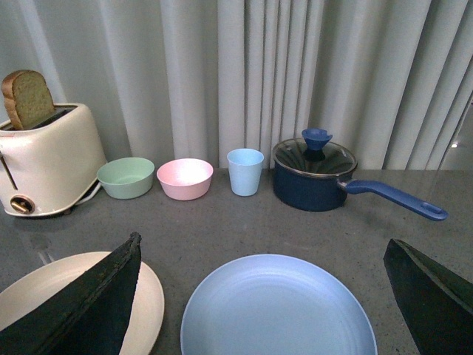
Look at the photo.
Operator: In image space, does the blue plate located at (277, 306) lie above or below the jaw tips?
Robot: Below.
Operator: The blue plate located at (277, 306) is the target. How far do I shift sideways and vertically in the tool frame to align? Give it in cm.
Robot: 4.5 centimeters to the right and 26.7 centimeters down.
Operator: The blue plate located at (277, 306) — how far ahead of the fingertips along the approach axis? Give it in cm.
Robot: 17.6 centimeters.
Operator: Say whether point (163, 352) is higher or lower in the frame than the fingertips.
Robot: Lower.
